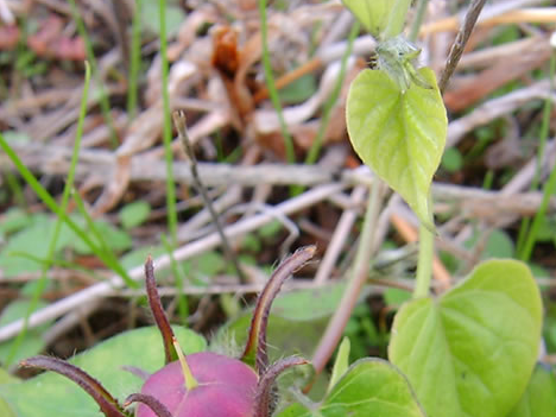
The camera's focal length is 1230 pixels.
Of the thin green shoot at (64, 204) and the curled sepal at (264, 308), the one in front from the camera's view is the curled sepal.
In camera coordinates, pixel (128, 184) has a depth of 19.5 cm.
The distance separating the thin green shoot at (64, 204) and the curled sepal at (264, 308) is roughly 4.7 cm.
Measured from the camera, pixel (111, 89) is 20.4 cm away.
